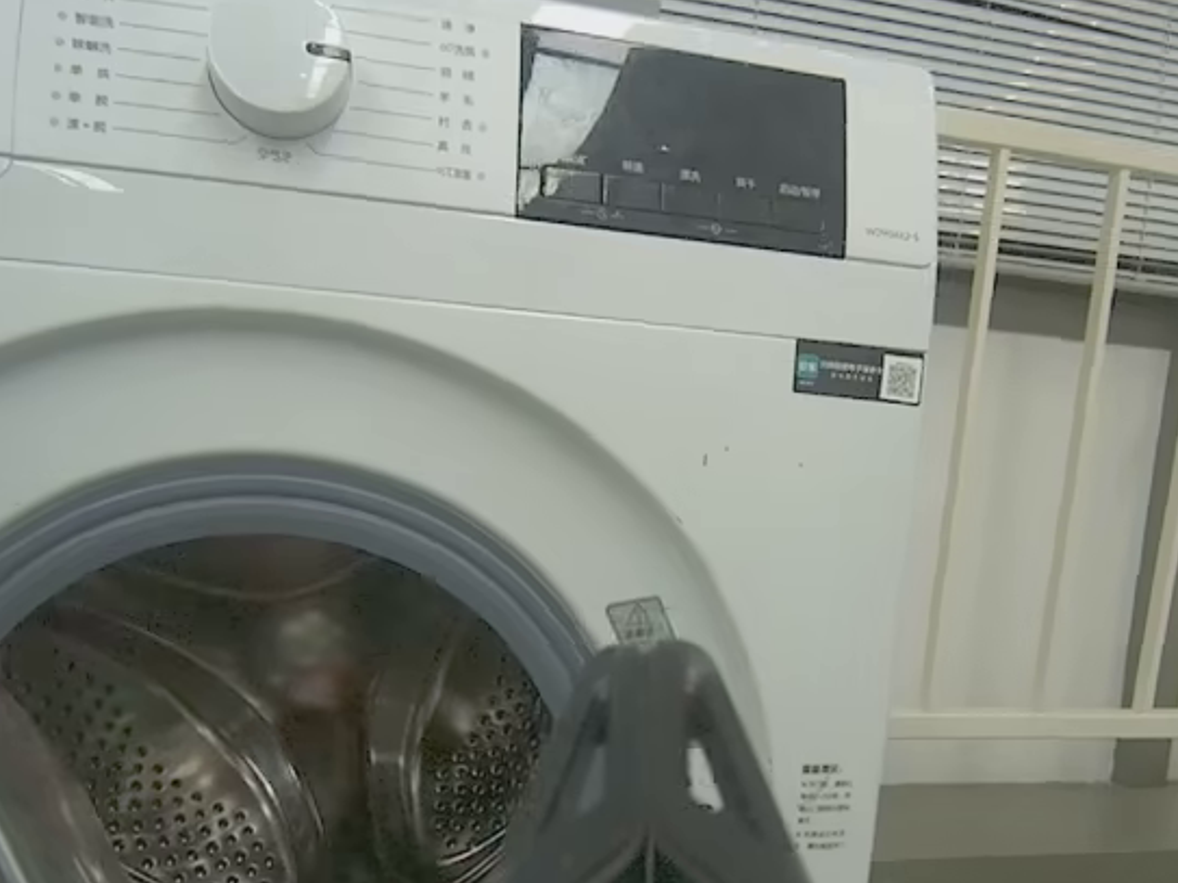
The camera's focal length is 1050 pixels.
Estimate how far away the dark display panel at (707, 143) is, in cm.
46.7
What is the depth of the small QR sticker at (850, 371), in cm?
51.7
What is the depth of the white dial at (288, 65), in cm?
39.1
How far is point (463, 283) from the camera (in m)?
0.440
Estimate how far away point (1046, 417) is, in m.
1.670
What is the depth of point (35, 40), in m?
0.388
